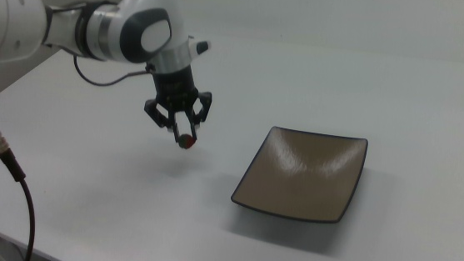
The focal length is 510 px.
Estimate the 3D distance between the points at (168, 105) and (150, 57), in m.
0.172
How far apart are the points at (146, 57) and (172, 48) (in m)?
0.082
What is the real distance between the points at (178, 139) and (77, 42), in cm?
31.1
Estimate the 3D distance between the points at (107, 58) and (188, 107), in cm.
21.5
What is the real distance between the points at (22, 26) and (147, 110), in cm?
41.5
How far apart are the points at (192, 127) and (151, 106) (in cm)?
9.4
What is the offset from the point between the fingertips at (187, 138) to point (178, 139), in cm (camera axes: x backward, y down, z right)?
0.8, 0.1, -1.6
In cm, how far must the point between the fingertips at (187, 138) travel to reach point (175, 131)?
3.7
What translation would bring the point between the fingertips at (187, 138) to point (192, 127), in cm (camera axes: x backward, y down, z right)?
2.6, -2.7, 1.6
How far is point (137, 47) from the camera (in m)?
0.816
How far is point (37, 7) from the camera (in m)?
0.639
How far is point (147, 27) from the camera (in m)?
0.819
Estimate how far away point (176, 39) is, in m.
0.916
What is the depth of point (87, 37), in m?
0.833
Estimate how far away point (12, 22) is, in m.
0.602
